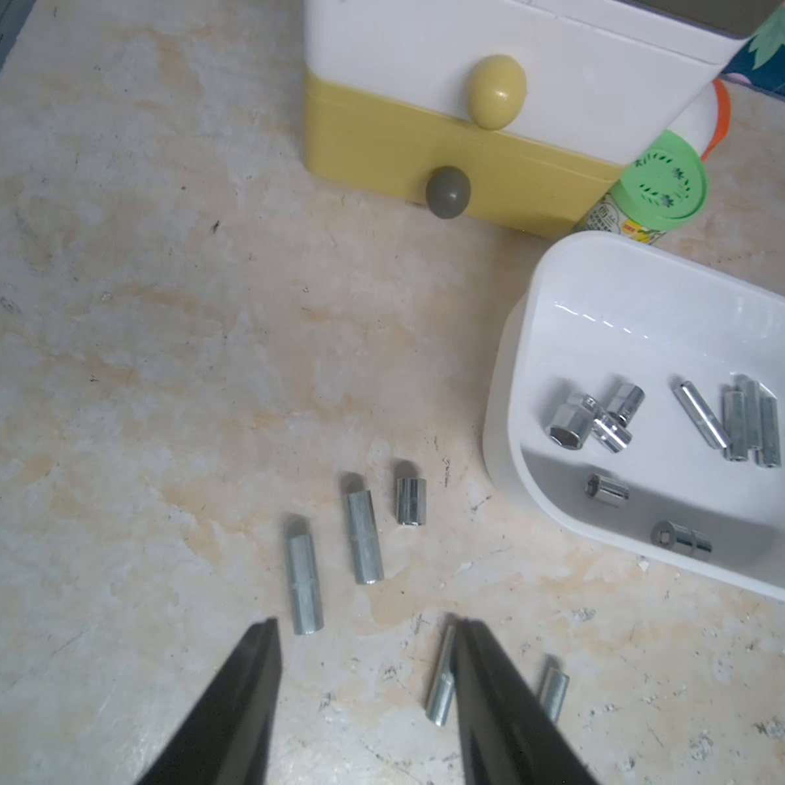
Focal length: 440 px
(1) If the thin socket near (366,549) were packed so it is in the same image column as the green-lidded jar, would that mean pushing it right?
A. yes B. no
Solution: A.
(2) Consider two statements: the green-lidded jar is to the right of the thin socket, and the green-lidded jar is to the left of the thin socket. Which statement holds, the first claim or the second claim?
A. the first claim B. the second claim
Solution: A.
